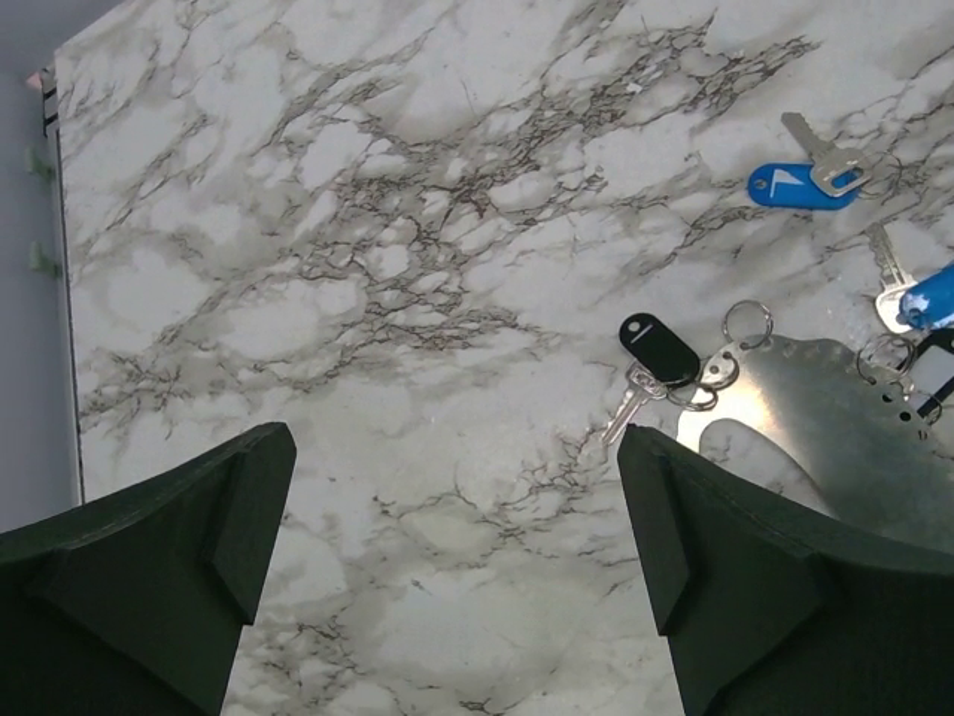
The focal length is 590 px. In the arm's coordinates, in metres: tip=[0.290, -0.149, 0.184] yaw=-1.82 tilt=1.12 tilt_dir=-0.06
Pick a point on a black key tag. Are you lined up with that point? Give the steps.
Black key tag: pixel (664, 354)
Spot straight below the gripper: (583, 464)
Error right in the picture ≈ 0.044 m
Error up in the picture ≈ 0.053 m
Picture right, in the arm's axes = (cos(yaw), sin(yaw)) = (cos(-1.82), sin(-1.82)) = (-0.247, -0.969)
Picture up, in the arm's axes = (-sin(yaw), cos(yaw)) = (0.969, -0.247)
Move = error right × picture right + error up × picture up = 0.044 × (-0.247, -0.969) + 0.053 × (0.969, -0.247) = (0.040, -0.056) m
Goal = tip + move = (0.290, -0.149) + (0.040, -0.056) = (0.330, -0.205) m
Length of the move = √(0.040² + (-0.056)²) = 0.069 m
Lined up (within 0.02 m)? 0.069 ≥ 0.02, so no
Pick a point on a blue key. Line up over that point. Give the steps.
Blue key: pixel (777, 185)
Spot straight below the gripper: (583, 464)
Error right in the picture ≈ 0.104 m
Error up in the picture ≈ 0.135 m
Picture right, in the arm's axes = (cos(yaw), sin(yaw)) = (cos(-1.82), sin(-1.82)) = (-0.247, -0.969)
Picture up, in the arm's axes = (-sin(yaw), cos(yaw)) = (0.969, -0.247)
Move = error right × picture right + error up × picture up = 0.104 × (-0.247, -0.969) + 0.135 × (0.969, -0.247) = (0.105, -0.134) m
Goal = tip + move = (0.290, -0.149) + (0.105, -0.134) = (0.395, -0.283) m
Length of the move = √(0.105² + (-0.134)²) = 0.170 m
Lined up to begin with (within 0.02 m)? 0.170 ≥ 0.02, so no
